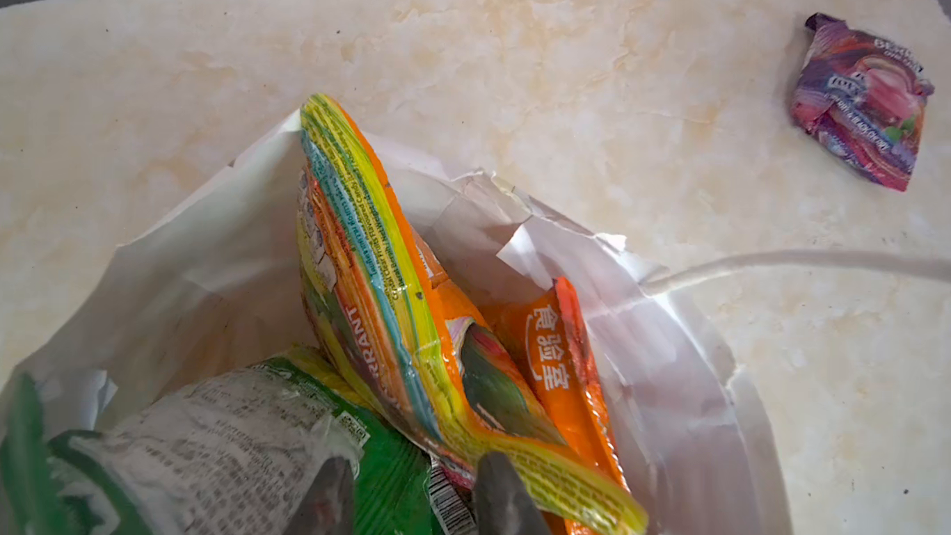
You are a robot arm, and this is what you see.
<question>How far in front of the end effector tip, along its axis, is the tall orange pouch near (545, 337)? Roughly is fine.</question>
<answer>I'd say 0.06 m.</answer>
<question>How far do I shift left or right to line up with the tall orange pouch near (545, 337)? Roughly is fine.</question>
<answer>Looks like 0.05 m right.</answer>
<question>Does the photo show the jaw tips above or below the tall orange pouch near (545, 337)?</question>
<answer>In the photo, the jaw tips are below the tall orange pouch near (545, 337).</answer>
